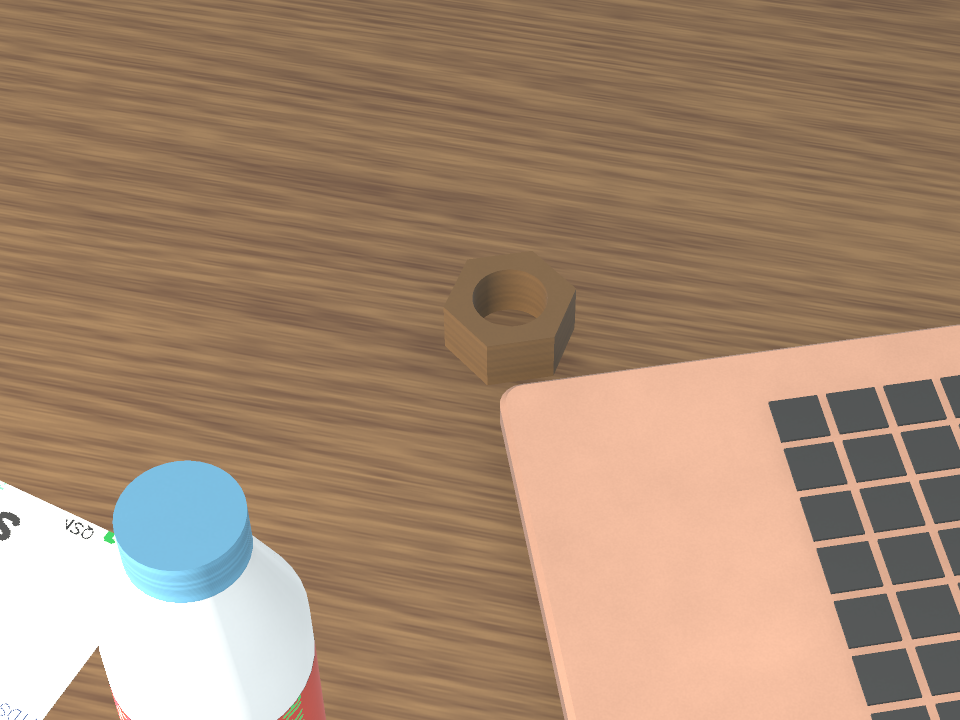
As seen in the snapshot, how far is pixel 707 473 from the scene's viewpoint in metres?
0.613

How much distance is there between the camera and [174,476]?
44.7 centimetres

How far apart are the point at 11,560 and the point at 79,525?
0.077 feet

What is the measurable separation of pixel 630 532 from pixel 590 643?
4.1 centimetres

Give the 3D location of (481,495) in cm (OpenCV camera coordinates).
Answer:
(0.0, 4.3, 62.4)

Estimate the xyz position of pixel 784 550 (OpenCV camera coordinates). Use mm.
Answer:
(92, 58, 595)

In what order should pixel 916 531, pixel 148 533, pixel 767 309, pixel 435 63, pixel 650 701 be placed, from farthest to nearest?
pixel 435 63, pixel 767 309, pixel 916 531, pixel 650 701, pixel 148 533

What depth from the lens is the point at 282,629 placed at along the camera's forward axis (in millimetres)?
463

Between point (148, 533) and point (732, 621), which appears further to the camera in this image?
point (732, 621)

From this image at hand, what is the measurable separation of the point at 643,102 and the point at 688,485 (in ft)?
0.606

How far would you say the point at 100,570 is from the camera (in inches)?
23.90

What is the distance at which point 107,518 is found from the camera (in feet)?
2.033

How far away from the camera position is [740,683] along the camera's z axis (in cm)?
56.6

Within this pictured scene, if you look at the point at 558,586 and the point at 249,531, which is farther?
the point at 558,586

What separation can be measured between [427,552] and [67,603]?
11.1cm

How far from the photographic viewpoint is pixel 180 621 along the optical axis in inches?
17.59

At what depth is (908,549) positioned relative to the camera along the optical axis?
59.4cm

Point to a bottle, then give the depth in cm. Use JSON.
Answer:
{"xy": [203, 608], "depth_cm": 44.6}
